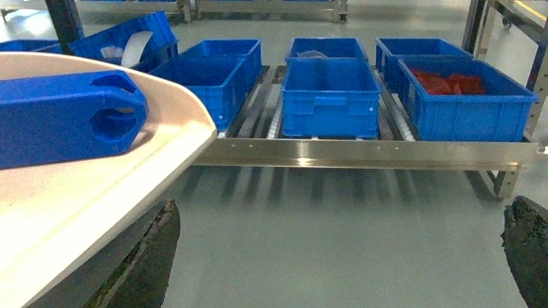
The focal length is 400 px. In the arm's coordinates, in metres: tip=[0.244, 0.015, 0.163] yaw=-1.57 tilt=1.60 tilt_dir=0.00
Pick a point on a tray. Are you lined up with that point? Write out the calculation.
Tray: pixel (66, 214)
Going straight down, the gripper lands: below the image
Error right in the image ≈ -0.141 m
Error up in the image ≈ 0.088 m
Image right, in the arm's axes = (cos(yaw), sin(yaw)) = (cos(-1.57), sin(-1.57)) = (0.001, -1.000)
Image up, in the arm's axes = (-sin(yaw), cos(yaw)) = (1.000, 0.001)
Move = error right * image right + error up * image up = -0.141 * (0.001, -1.000) + 0.088 * (1.000, 0.001) = (0.088, 0.141) m
Goal = tip + move = (0.244, 0.015) + (0.088, 0.141) = (0.332, 0.156) m
Distance to move = sqrt(0.088^2 + 0.141^2) = 0.166 m
Lined up (within 0.02 m)? 0.166 >= 0.02, so no
